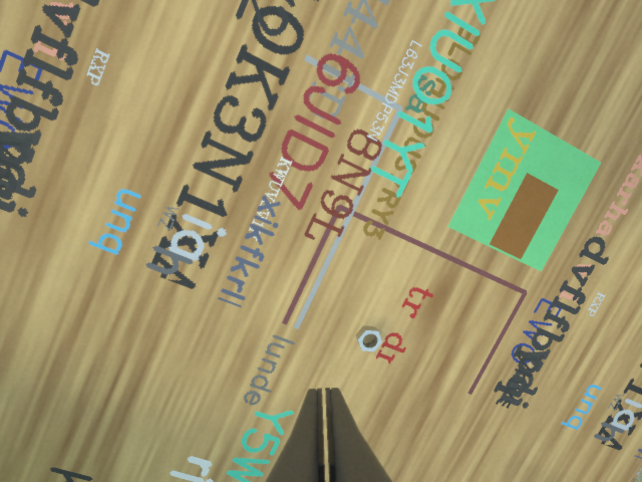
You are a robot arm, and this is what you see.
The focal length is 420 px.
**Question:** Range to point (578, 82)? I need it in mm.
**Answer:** 178 mm

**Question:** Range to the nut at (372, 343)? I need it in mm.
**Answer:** 186 mm

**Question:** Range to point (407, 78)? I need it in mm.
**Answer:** 167 mm

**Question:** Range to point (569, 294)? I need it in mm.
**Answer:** 199 mm

